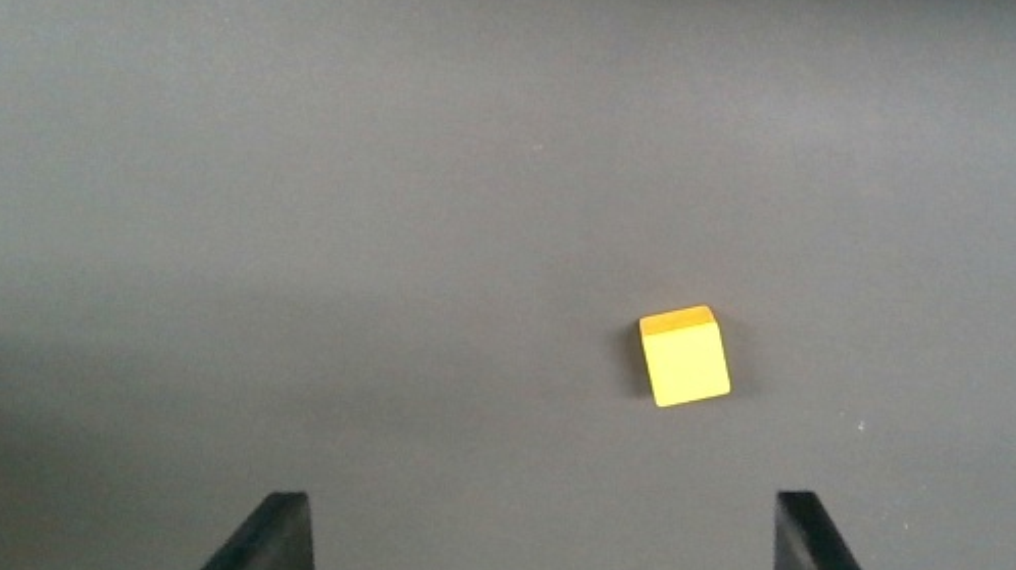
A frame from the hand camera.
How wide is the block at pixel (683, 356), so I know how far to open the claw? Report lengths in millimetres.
53 millimetres

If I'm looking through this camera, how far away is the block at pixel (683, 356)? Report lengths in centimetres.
51.7 centimetres

